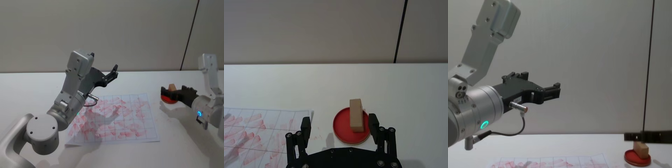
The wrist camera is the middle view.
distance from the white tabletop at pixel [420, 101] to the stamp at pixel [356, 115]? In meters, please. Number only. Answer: 0.136
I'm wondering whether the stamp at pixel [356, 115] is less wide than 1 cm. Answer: No.
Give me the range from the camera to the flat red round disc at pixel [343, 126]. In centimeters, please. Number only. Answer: 25.5
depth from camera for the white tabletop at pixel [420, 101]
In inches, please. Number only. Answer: 10.5
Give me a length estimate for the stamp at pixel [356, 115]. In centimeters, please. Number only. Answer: 5.8
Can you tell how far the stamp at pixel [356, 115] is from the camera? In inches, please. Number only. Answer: 9.1
